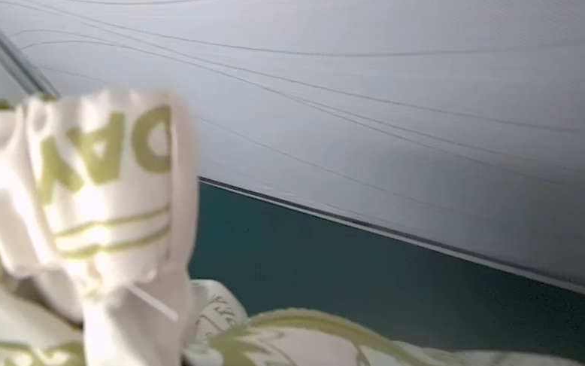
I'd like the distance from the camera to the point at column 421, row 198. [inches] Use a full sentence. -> From the viewpoint of this photo, the point at column 421, row 198 is 22.0 in away.
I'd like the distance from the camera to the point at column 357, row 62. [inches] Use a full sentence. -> From the viewpoint of this photo, the point at column 357, row 62 is 17.1 in away.
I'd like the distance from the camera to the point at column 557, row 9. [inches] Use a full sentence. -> From the viewpoint of this photo, the point at column 557, row 9 is 13.3 in away.
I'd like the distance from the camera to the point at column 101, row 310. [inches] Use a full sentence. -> From the viewpoint of this photo, the point at column 101, row 310 is 3.2 in away.
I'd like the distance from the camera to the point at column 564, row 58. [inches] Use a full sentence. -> From the viewpoint of this photo, the point at column 564, row 58 is 14.4 in away.
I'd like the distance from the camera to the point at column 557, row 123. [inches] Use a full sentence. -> From the viewpoint of this photo, the point at column 557, row 123 is 16.2 in away.
